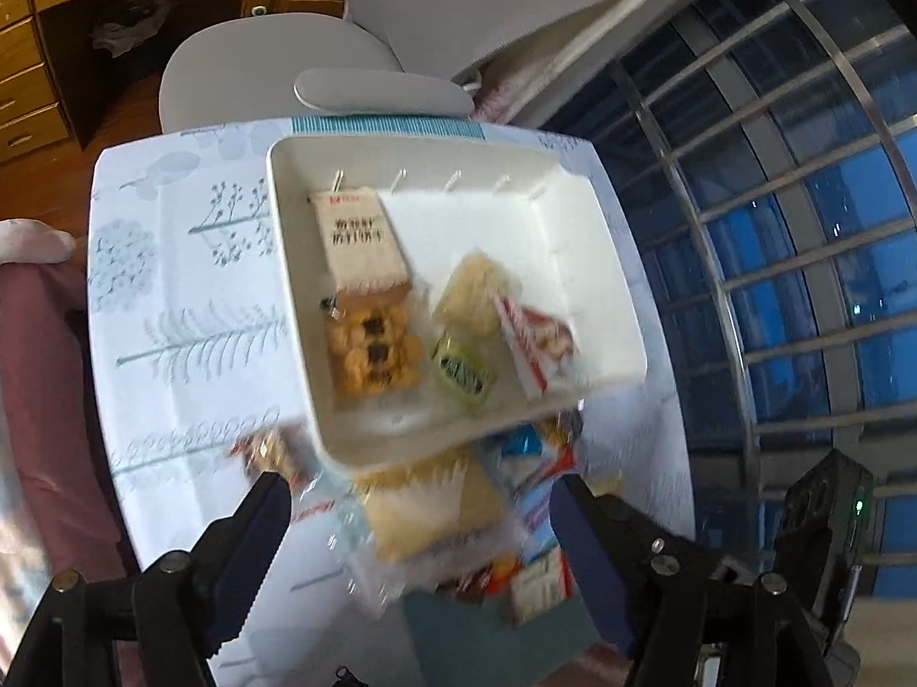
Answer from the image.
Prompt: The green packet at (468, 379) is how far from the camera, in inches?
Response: Roughly 14.4 inches.

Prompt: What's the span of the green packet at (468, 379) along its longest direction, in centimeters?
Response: Roughly 6.5 centimeters.

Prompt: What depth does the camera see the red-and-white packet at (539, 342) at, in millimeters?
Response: Roughly 351 millimeters.

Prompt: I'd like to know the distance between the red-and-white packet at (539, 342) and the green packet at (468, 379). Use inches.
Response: Roughly 2.8 inches.

